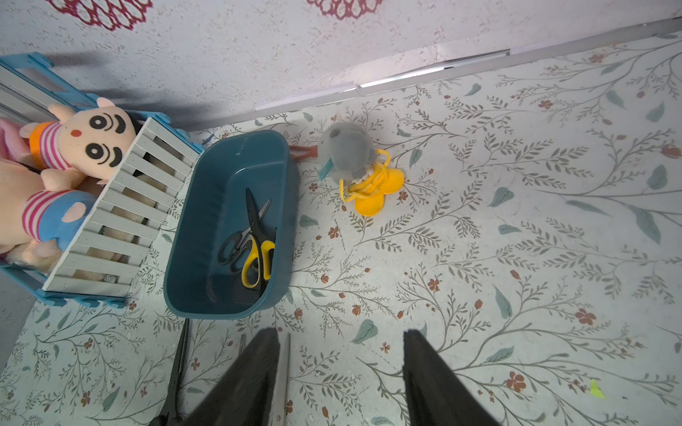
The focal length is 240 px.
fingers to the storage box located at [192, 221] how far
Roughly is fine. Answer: Measured at the fingertips, my distance to the storage box located at [192, 221] is 34 centimeters.
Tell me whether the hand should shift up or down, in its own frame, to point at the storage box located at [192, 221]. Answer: In the gripper's frame, the vertical direction toward the storage box located at [192, 221] is down.
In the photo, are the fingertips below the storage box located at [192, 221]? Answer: Yes.
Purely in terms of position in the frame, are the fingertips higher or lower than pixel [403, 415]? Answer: In the frame, the fingertips appear higher than pixel [403, 415].
